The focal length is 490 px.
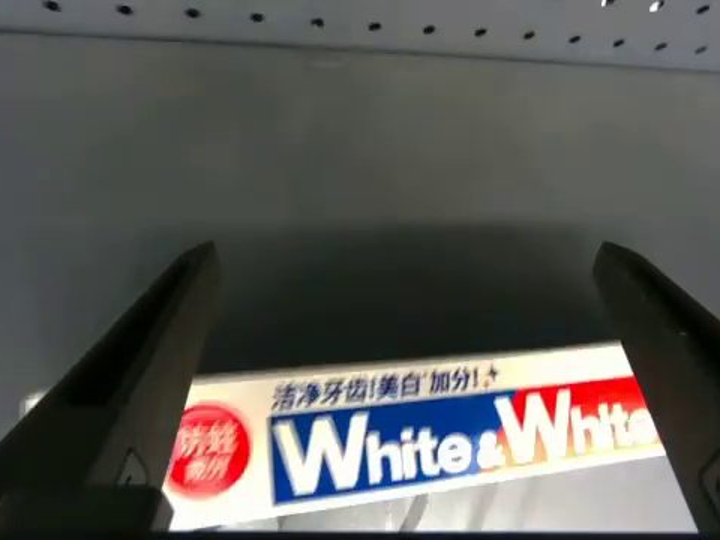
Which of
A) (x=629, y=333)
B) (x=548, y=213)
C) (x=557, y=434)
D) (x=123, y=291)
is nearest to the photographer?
(x=629, y=333)

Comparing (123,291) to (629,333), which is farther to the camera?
(123,291)

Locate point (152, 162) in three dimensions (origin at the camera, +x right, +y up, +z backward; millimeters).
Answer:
(-77, 40, -188)

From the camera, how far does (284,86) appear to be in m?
0.207

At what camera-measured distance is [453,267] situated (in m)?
0.200

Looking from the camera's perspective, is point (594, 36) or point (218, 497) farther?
point (594, 36)

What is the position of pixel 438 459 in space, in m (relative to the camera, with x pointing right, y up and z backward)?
(0.021, -0.051, -0.131)

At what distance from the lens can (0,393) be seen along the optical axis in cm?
15.6

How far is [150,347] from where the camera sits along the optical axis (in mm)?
91

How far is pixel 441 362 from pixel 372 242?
0.070 meters

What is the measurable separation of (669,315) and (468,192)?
123 mm

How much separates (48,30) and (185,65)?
0.164 ft

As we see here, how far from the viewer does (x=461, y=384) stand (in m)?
0.138

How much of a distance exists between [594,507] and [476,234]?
0.365ft

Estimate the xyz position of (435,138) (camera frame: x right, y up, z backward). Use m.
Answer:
(0.033, 0.057, -0.214)

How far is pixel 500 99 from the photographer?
227 millimetres

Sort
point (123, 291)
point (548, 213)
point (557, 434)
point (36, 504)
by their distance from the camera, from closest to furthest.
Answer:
point (36, 504)
point (557, 434)
point (123, 291)
point (548, 213)

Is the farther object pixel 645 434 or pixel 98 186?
pixel 98 186

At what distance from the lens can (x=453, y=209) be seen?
206 mm

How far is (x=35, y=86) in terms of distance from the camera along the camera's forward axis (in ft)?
0.615

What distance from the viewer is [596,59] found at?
0.240 metres

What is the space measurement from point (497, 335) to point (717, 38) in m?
0.190

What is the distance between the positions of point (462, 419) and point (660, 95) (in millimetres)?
212
